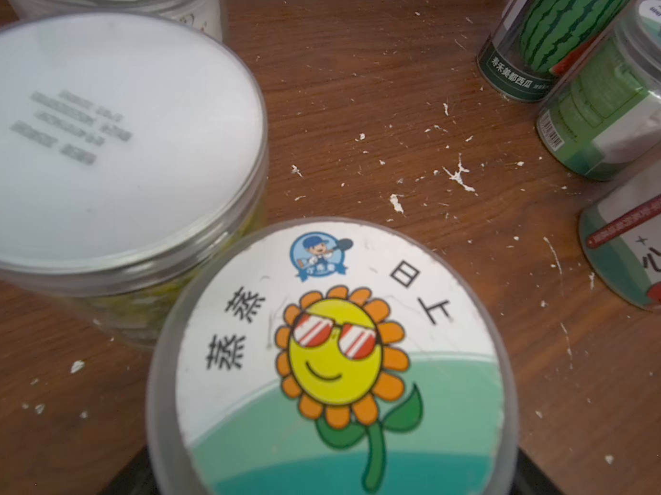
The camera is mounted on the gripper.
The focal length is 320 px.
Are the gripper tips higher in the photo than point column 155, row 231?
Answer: Nope
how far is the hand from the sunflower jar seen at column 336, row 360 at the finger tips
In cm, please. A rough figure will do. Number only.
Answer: 4
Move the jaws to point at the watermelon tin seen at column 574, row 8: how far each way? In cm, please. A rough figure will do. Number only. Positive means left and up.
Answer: (-17, 12)
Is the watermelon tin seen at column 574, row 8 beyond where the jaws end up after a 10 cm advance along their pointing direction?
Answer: Yep
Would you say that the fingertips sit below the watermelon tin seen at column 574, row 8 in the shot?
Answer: Yep
